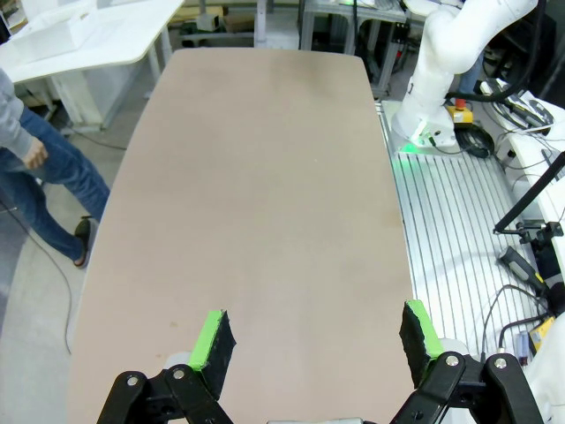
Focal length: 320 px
The scene depth at the spot at pixel (42, 39) is 84.2 cm.
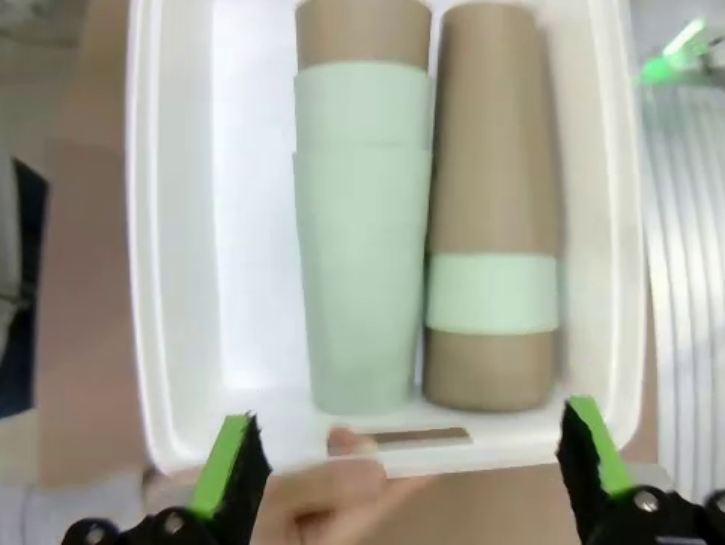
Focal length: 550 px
The scene depth at the spot at pixel (83, 65) is 53.5 cm.
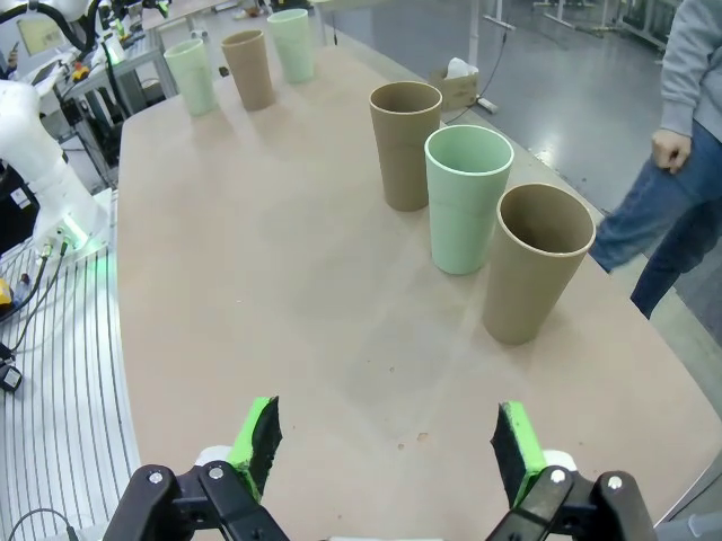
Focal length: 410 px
The scene depth at the spot at pixel (54, 160) is 66.5 cm.
